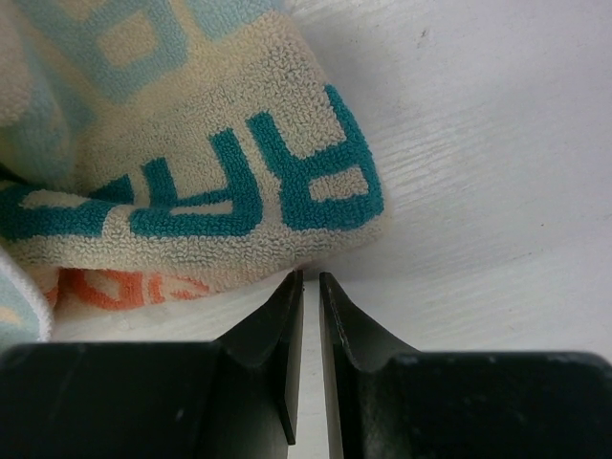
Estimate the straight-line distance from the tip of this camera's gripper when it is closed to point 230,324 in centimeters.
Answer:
4.4

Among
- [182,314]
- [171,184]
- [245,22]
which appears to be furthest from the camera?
[182,314]

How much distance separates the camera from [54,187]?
0.406ft

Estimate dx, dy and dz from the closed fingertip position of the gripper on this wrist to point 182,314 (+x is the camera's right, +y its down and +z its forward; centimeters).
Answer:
(-5.6, 1.6, 1.4)

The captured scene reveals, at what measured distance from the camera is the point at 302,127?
0.12 meters

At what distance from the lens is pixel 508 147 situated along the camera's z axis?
12.8 centimetres

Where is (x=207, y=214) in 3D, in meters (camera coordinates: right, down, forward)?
(-0.033, -0.006, 0.118)

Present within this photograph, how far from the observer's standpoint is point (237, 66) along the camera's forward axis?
0.11 metres

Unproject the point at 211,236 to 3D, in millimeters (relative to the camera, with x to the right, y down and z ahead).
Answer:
(-31, 0, 114)

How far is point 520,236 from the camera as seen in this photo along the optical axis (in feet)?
0.47

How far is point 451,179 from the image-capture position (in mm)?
134

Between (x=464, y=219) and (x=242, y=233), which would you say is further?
(x=464, y=219)

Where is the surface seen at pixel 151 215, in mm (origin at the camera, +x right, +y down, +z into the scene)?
(-49, -6, 113)

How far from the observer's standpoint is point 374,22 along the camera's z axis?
114 mm

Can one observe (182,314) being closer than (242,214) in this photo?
No

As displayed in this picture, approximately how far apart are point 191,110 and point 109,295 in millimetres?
75

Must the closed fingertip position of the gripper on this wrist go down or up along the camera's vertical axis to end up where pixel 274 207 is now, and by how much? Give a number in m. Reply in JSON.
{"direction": "up", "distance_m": 0.027}

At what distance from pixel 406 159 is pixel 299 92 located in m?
0.04

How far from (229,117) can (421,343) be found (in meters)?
0.12

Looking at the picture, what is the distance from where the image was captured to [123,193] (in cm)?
12.9

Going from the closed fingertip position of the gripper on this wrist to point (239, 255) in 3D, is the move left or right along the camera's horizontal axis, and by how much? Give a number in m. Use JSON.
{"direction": "left", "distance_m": 0.022}

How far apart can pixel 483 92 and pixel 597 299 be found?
0.10m

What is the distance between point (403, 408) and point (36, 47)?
0.452 ft

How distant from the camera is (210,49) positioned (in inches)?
4.32

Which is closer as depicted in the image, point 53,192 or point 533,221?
point 53,192

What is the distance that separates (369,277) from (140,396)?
0.13m

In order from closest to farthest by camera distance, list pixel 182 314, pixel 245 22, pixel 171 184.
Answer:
pixel 245 22 → pixel 171 184 → pixel 182 314
